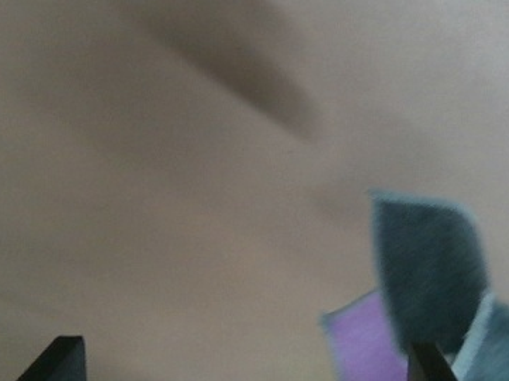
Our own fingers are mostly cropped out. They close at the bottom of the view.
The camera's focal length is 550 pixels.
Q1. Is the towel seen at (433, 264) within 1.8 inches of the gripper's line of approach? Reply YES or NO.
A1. NO

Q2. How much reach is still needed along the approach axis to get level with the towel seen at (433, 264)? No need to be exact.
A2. That'd be 12 centimetres.

